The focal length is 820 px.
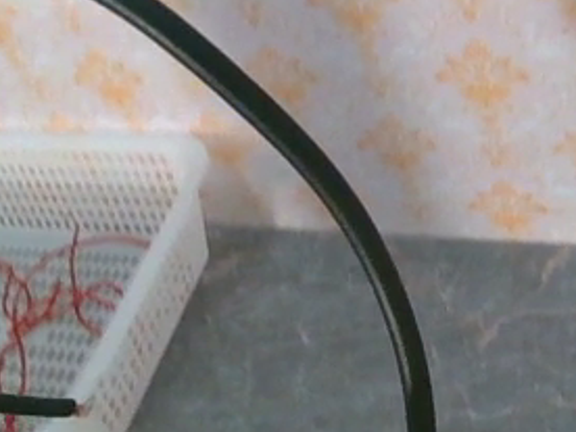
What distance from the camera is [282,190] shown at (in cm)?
66.4

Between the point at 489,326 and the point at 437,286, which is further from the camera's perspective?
the point at 437,286

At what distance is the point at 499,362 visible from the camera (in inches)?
21.50

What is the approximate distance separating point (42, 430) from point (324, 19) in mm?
298

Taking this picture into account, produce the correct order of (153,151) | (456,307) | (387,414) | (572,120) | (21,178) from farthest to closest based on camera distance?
(21,178), (153,151), (456,307), (387,414), (572,120)

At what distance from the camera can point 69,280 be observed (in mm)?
729

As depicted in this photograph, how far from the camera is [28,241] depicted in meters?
0.779

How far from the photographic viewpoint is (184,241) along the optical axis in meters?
0.607

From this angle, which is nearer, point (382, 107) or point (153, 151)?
point (382, 107)

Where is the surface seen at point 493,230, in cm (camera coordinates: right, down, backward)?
(15.8, 1.1, -61.2)

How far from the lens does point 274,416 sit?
1.911 feet

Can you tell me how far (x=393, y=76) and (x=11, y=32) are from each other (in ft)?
0.941

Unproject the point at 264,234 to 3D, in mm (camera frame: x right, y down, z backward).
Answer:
(-18, 16, -702)

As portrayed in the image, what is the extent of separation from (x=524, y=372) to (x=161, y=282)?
25.5 centimetres

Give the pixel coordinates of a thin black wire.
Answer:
(420,424)

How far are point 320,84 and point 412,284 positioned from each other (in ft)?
0.553

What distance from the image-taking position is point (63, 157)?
2.319 feet

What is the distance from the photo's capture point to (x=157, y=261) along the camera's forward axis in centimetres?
56.9
